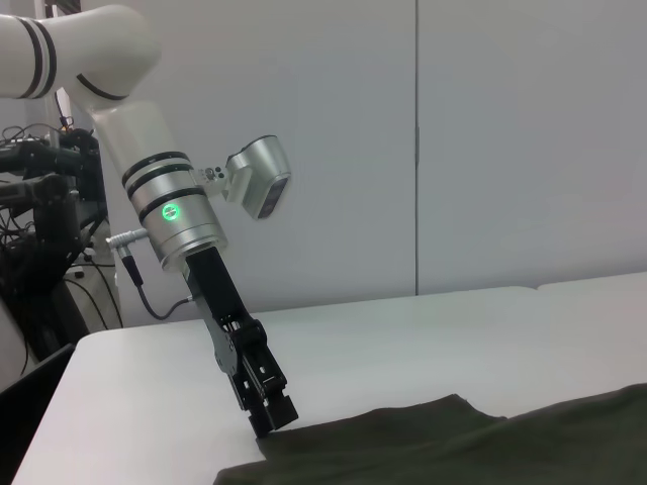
Give me the depth of the point at (x=94, y=87). Tell me briefly. -> It's roughly 474 mm from the lens.
What's the distance to the point at (x=365, y=92) from the camera position? Tell me briefly. -> The camera is 767 mm from the point at (x=365, y=92).
Does the point at (x=541, y=344) lie beyond 990 mm of the camera? -> no
depth of the point at (x=404, y=81) relative to the point at (x=460, y=394), how much more
Tell me briefly. -> Around 203 mm deeper.
Can you tell me whether the point at (x=548, y=60) or the point at (x=78, y=162) is closer to the camera? Tell me briefly. -> The point at (x=548, y=60) is in front.
